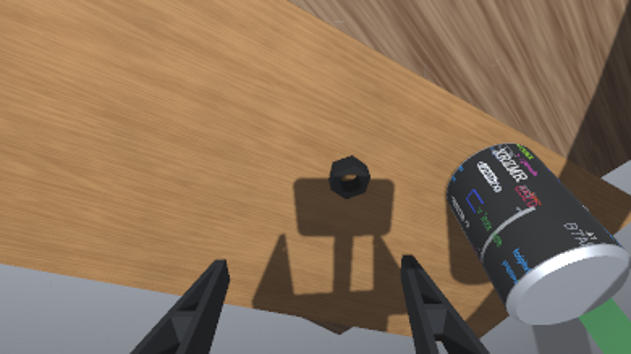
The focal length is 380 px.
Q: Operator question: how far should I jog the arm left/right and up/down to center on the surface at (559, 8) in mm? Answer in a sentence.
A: Aiming the tool tip at the surface at (559, 8) without moving forward requires 142 mm to the right and 78 mm up.
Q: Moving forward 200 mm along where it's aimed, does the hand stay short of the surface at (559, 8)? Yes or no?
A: No.
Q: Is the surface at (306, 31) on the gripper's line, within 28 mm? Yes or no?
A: No.
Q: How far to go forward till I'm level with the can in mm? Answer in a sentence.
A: The forward offset of the can from the gripper's fingertips along the gripper's pointing direction is 59 mm.
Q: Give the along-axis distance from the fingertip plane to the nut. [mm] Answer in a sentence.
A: The nut lies ahead of the gripper tips, along the gripper axis, by 132 mm.
